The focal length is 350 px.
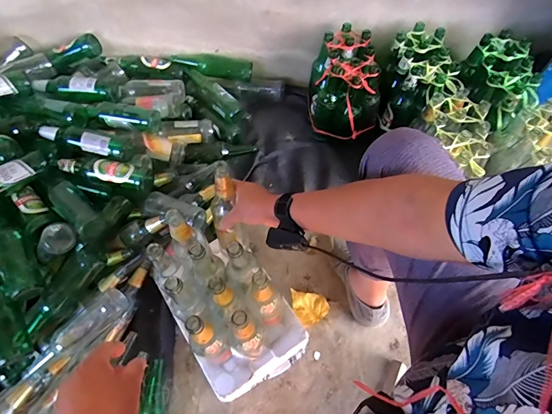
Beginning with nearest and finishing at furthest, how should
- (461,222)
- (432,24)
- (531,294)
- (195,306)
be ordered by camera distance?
(531,294), (461,222), (195,306), (432,24)

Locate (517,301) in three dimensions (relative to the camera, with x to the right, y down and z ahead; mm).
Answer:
(172, 67, 253)

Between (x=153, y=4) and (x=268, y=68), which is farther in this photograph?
(x=268, y=68)

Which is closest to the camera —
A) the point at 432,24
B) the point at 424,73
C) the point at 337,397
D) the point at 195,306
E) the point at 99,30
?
the point at 195,306

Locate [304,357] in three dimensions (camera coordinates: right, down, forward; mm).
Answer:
(73, 386, 906)

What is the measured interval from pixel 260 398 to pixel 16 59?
51.06 inches

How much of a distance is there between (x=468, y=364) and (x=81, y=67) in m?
1.318

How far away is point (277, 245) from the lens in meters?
0.612

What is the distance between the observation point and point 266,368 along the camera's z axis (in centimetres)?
88.7

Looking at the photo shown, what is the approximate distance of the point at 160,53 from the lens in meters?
1.225

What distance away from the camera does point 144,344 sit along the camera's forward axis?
0.913 m

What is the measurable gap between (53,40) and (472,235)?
1407mm

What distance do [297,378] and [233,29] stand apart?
1059mm

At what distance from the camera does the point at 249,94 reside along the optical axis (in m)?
1.329

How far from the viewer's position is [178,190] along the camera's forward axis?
1.093 meters

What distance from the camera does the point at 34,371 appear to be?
803 millimetres

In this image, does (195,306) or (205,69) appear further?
(205,69)

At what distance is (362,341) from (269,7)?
0.994 m

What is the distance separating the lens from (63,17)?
1133 mm

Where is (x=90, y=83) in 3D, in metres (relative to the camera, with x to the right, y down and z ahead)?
(-0.544, -0.363, 1.040)

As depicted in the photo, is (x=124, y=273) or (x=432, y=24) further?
(x=432, y=24)

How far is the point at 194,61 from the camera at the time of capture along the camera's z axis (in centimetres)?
120.9

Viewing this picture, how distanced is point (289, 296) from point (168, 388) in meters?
0.373
